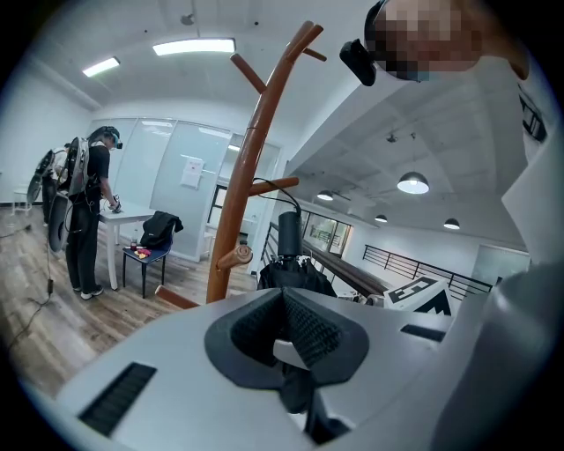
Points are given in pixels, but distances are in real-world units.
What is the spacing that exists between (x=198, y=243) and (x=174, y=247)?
0.521 meters

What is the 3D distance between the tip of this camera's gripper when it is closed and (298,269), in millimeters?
45

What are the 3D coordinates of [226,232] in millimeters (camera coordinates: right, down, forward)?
(-75, 12, 177)

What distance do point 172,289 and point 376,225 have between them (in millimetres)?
6821

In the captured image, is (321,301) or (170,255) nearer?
(321,301)

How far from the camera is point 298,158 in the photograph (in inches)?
83.79

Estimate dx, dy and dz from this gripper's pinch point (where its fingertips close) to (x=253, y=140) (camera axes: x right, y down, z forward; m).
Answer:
(-0.048, -0.175, 0.062)

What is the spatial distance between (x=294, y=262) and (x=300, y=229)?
0.144 feet

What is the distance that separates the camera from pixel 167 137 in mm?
1783

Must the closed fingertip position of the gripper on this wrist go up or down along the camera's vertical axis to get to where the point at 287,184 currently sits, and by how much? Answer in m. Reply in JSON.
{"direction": "up", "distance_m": 0.123}

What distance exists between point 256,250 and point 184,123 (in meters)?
2.789

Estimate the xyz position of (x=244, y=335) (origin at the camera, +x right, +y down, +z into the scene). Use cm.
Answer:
(-2.2, 6.7, 6.5)

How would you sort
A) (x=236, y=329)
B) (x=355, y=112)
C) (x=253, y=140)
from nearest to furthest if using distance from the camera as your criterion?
(x=236, y=329), (x=253, y=140), (x=355, y=112)

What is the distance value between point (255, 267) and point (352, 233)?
4.985 meters

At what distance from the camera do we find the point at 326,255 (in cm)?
80.5

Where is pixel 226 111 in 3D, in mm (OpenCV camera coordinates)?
(-1036, -2135, 1967)

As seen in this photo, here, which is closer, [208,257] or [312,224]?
[208,257]

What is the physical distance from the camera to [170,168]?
6.212 ft

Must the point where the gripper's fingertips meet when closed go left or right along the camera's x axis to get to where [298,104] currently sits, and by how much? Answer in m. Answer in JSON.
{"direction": "right", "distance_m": 0.289}

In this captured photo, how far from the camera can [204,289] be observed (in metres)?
1.558

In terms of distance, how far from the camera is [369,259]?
18.061 ft

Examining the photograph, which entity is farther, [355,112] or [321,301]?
[355,112]

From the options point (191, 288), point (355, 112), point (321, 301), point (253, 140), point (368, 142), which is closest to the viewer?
point (321, 301)

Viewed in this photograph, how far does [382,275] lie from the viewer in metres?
4.810

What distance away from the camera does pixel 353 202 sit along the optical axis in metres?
5.022

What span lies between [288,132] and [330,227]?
181.73 inches

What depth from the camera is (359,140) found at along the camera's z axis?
247.0 centimetres
